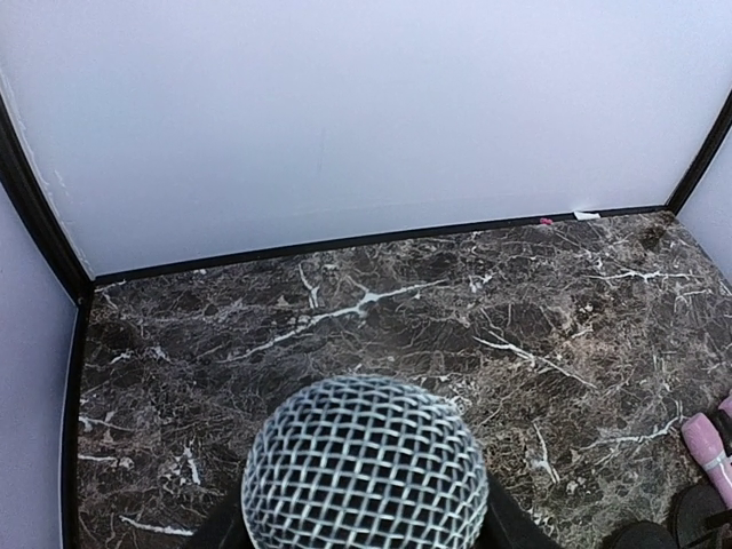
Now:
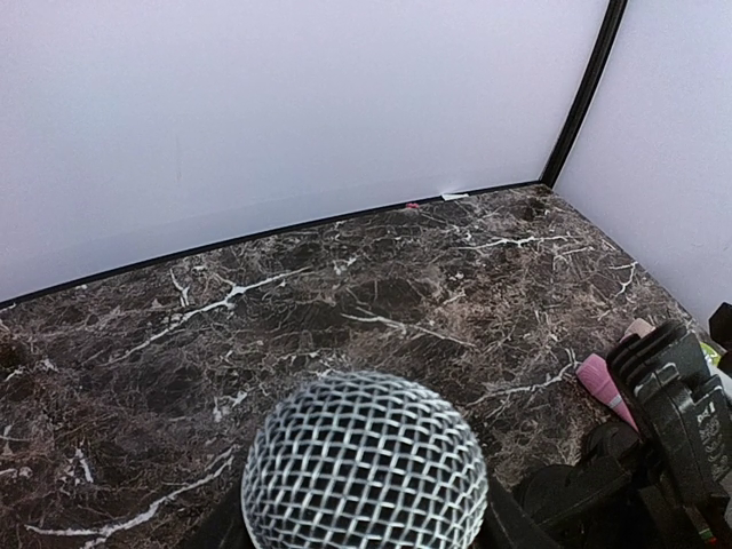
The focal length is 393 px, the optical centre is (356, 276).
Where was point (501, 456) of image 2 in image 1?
[600, 506]
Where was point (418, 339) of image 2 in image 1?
[544, 373]
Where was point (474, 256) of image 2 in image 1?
[603, 288]
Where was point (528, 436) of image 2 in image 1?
[628, 488]
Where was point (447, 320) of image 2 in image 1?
[574, 356]
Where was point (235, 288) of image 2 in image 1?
[367, 295]
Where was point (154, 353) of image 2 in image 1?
[278, 357]
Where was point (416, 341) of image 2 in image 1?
[543, 375]
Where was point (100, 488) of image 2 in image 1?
[206, 492]
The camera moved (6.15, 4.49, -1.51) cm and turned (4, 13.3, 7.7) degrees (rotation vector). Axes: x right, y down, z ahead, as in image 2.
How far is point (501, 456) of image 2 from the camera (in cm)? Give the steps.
Match in image 1: (600, 506)
Lens distortion: too large to triangulate
Depth ≈ 36.2 cm
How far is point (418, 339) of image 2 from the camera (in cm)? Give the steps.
Match in image 1: (544, 373)
Lens distortion: too large to triangulate
Depth ≈ 46.2 cm
